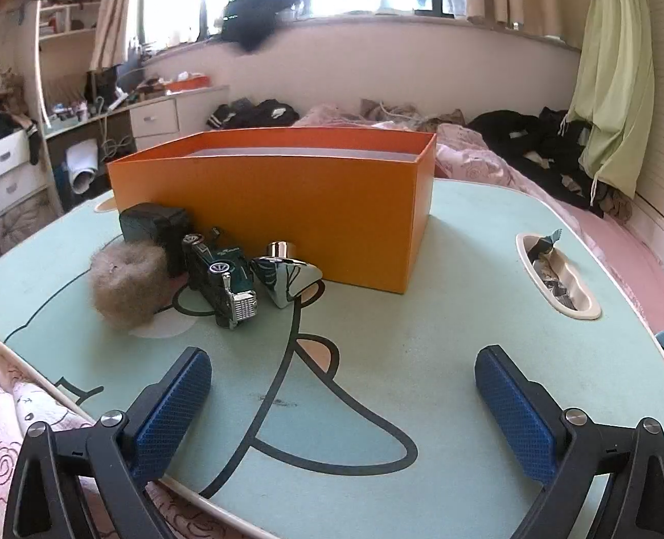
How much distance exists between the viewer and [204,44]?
1.311 metres

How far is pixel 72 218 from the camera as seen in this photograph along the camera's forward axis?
312 millimetres

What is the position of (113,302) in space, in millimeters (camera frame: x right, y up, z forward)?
(-109, -17, 130)

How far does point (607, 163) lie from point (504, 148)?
440mm

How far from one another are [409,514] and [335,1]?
168.2 centimetres

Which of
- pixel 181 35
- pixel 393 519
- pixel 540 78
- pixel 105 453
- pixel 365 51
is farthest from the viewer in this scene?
pixel 181 35

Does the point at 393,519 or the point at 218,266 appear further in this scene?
the point at 218,266

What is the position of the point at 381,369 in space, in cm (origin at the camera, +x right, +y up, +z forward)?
(2.0, -4.1, 12.7)

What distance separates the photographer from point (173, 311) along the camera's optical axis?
0.527 ft

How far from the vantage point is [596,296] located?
0.152 meters

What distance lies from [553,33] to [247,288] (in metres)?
1.383

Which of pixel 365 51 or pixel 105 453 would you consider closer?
pixel 105 453

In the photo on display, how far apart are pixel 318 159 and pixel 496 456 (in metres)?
0.143

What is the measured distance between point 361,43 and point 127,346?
4.713 feet

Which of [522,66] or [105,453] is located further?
[522,66]

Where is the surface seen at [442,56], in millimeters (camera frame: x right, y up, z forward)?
(451, 881, 1040)

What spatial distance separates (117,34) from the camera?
114.2 centimetres

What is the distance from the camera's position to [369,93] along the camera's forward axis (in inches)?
48.20

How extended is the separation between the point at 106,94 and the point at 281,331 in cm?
212.2

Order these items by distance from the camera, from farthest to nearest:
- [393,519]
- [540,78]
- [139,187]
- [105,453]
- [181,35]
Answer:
[181,35], [540,78], [139,187], [393,519], [105,453]

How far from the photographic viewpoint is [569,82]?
86.4cm

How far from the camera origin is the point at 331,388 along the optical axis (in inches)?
4.69

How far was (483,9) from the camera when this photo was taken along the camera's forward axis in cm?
76.3
